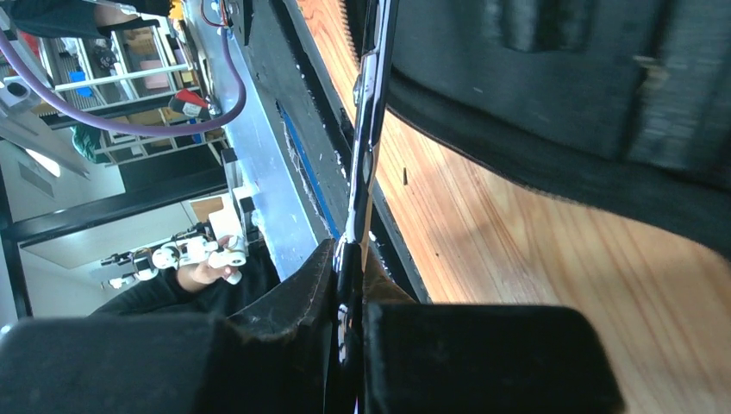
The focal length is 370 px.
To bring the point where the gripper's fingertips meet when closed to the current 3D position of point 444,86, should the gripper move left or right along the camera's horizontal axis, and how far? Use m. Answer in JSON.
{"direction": "right", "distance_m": 0.029}

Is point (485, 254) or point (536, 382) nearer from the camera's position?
point (536, 382)

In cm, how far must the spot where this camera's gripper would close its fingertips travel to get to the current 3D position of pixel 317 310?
7.0

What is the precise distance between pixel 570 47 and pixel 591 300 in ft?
0.197

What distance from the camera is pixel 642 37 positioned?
6.1cm

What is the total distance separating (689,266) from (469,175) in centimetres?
6.1

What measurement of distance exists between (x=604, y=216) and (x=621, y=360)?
0.037 meters

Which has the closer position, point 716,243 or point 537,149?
point 716,243

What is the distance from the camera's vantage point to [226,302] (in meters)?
0.950

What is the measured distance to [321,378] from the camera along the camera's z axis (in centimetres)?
7.5

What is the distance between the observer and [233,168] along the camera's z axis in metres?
0.773

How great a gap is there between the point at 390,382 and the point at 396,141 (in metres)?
0.131

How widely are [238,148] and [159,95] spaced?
429.4 centimetres

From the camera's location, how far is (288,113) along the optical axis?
11.50 inches

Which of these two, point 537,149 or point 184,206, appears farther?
point 184,206

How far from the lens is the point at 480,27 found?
8.7cm

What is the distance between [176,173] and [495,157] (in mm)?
5069

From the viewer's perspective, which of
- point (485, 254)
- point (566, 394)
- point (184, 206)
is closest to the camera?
point (566, 394)

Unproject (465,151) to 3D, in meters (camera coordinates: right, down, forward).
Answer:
(0.028, -0.014, 0.100)

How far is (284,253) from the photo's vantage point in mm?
555

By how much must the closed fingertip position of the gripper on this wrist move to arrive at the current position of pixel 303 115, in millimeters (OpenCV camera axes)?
(-36, -82, 114)

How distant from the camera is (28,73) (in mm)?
252

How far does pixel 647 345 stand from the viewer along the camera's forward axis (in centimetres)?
8.1

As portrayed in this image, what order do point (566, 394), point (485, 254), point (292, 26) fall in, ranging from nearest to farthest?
point (566, 394), point (485, 254), point (292, 26)

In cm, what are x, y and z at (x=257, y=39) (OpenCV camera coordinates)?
(-8.6, -13.6, 30.2)

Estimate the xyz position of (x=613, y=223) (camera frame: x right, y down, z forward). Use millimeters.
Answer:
(55, 4, 80)

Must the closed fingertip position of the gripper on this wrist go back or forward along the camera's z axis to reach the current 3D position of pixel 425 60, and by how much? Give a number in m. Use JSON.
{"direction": "back", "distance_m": 0.042}
